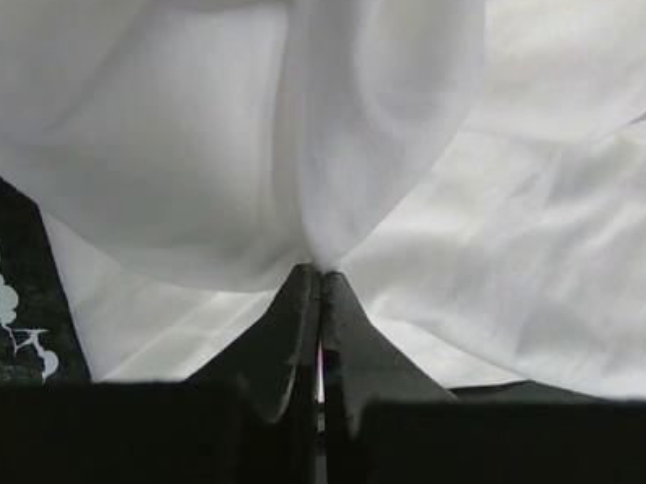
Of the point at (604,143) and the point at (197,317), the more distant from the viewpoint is the point at (604,143).
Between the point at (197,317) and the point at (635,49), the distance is 0.145 metres.
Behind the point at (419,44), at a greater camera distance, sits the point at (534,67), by 0.042 metres.
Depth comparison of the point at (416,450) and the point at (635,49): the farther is the point at (635,49).
